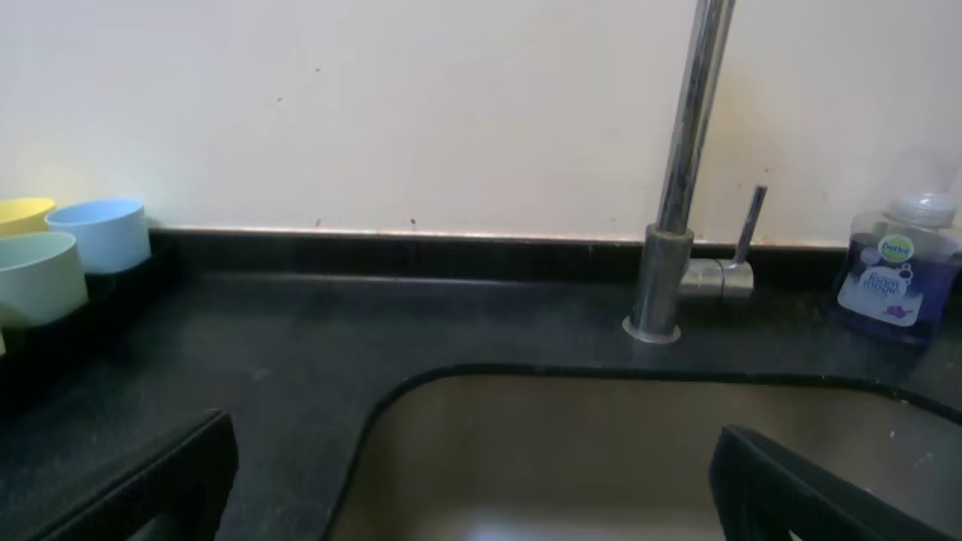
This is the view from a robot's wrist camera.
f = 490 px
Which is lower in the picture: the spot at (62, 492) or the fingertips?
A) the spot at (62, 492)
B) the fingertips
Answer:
A) the spot at (62, 492)
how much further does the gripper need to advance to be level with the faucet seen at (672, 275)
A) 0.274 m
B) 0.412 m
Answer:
A) 0.274 m
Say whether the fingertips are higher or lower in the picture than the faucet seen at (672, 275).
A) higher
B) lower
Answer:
B) lower
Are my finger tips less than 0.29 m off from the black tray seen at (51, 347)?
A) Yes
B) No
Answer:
B) No
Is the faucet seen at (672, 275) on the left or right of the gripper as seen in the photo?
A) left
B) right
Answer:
B) right
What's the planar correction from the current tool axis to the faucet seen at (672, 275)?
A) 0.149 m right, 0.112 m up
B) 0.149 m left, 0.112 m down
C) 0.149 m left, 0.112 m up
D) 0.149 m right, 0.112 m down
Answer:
D) 0.149 m right, 0.112 m down
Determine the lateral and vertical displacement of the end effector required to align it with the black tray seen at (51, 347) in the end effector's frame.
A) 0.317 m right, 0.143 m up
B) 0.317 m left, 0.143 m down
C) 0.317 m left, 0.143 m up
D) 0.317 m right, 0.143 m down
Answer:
B) 0.317 m left, 0.143 m down
